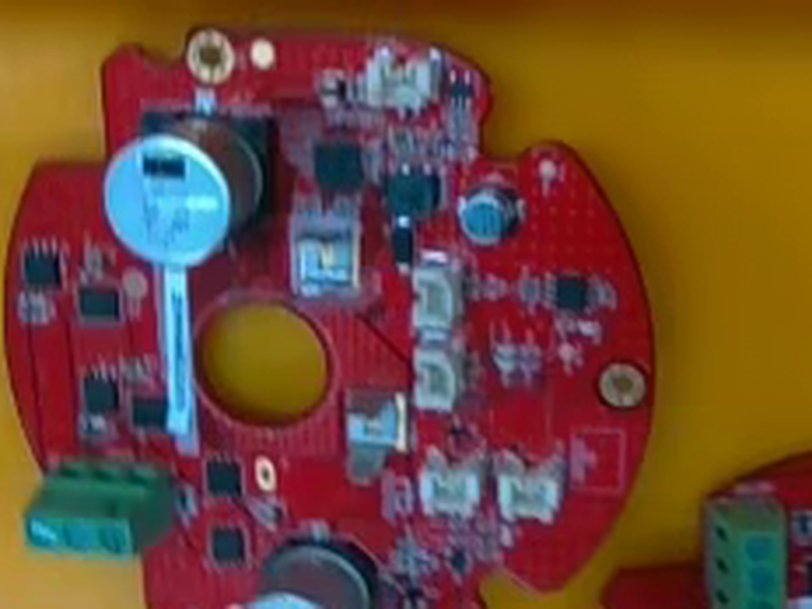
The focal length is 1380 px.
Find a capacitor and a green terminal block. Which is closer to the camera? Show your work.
Capacitor: pixel (183, 194), depth: about 16.8 cm
Green terminal block: pixel (75, 505), depth: about 18.8 cm
Comparison: 16.8 < 18.8
Closer to the camera: capacitor
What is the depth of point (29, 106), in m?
0.183
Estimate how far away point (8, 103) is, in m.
0.183
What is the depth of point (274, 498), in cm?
19.9
